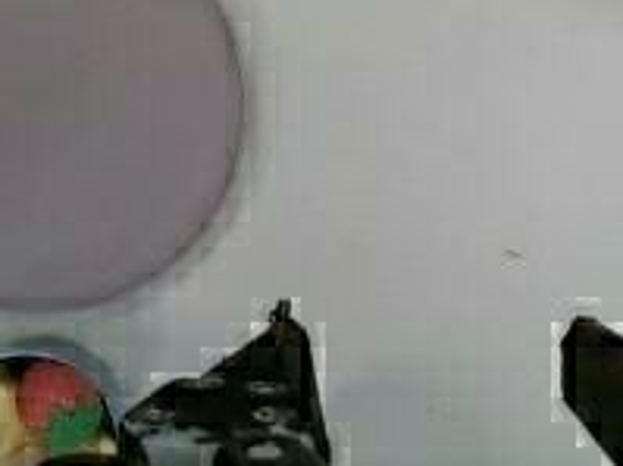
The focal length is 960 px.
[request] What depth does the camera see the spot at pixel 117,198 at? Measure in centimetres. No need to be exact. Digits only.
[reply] 49
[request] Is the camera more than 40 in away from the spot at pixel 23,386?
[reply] No
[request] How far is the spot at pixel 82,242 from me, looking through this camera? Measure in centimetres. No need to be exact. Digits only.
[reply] 49
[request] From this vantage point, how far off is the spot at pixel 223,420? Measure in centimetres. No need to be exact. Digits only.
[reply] 12
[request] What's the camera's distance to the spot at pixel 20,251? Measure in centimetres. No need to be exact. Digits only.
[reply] 49
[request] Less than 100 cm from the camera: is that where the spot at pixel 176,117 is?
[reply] Yes
